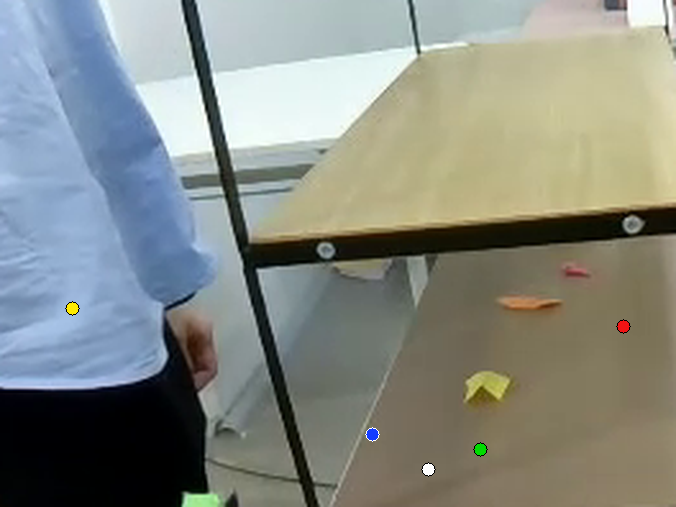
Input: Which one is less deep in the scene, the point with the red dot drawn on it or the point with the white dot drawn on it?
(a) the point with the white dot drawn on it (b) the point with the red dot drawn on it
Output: (a)
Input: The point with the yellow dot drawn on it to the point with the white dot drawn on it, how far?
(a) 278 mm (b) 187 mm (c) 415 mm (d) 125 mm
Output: (a)
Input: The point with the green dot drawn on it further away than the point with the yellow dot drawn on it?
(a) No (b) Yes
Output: (a)
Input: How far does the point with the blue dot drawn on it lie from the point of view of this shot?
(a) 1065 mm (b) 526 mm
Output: (b)
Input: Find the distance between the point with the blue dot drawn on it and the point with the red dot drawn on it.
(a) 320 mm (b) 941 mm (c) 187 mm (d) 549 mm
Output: (c)
